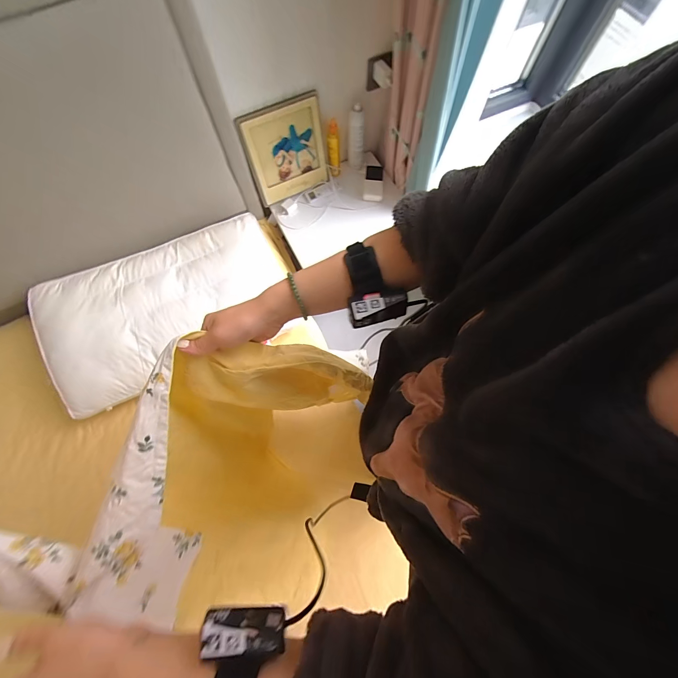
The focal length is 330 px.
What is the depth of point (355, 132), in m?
1.09
